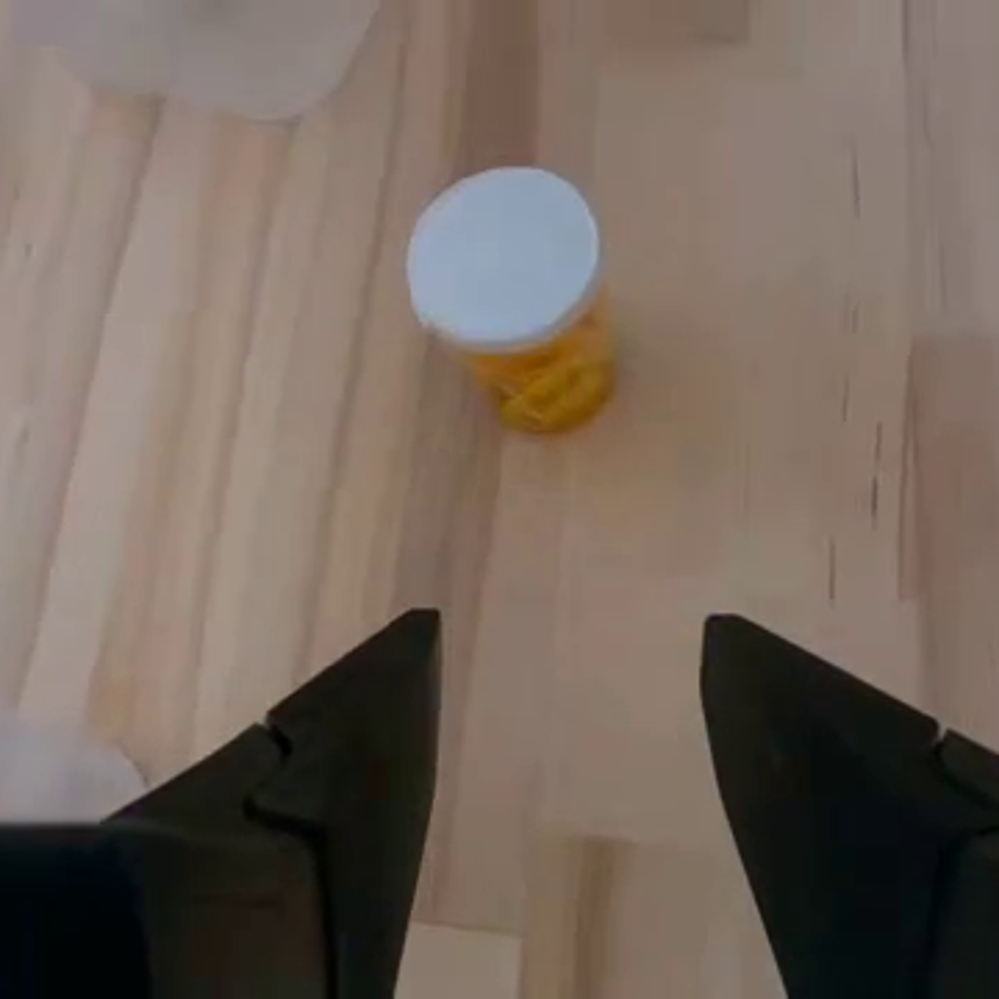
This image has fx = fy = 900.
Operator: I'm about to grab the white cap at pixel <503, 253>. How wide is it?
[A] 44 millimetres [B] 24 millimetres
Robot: [A] 44 millimetres
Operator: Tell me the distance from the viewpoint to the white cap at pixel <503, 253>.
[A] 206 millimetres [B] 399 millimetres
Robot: [A] 206 millimetres
